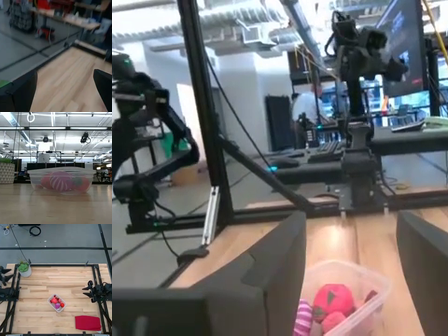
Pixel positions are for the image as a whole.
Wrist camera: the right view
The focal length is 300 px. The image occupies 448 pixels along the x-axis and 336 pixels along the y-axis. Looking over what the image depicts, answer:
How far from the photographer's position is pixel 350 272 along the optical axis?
0.406 m

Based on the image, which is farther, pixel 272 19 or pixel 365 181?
pixel 272 19

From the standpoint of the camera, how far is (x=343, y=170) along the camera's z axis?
74.2cm

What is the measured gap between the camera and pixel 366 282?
0.381 m

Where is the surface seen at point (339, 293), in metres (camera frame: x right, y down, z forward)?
(0.073, 0.154, 0.362)

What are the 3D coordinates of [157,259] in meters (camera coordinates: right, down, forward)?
(-0.267, 0.204, 0.715)

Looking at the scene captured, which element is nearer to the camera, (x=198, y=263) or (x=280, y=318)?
(x=280, y=318)

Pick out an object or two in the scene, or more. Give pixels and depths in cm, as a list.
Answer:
- tupperware (340, 303): 34.9 cm

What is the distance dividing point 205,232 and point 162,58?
4.616 meters

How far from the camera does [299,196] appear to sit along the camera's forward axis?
793mm

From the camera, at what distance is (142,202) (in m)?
0.846

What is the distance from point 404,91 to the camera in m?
1.070

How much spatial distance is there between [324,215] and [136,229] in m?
0.492

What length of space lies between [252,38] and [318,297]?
503.6 cm

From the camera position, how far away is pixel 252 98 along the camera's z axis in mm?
4914

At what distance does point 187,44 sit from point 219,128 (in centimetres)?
21.4

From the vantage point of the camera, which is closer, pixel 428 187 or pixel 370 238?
pixel 370 238

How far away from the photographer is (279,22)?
180.79 inches
